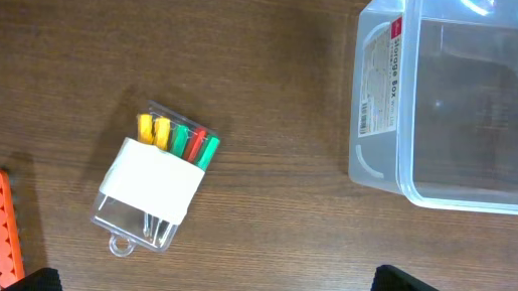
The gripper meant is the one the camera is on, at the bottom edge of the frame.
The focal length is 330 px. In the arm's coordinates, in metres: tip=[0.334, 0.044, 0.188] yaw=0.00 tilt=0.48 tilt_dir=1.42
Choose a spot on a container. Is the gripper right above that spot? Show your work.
Container: pixel (445, 122)
Where the gripper would land: (200, 210)
Error right in the picture ≈ 0.236 m
Error up in the picture ≈ 0.086 m
Picture right, in the arm's axes = (cos(yaw), sin(yaw)) = (cos(0.00), sin(0.00)) = (1.000, 0.000)
Picture up, in the arm's axes = (-sin(yaw), cos(yaw)) = (0.000, 1.000)
Move = error right · picture right + error up · picture up = 0.236 · (1.000, 0.000) + 0.086 · (0.000, 1.000) = (0.236, 0.086) m
Target = tip + move = (0.334, 0.044) + (0.236, 0.086) = (0.570, 0.130) m
Length of the move = √(0.236² + 0.086²) = 0.251 m
Lined up (within 0.02 m)? 0.251 ≥ 0.02, so no
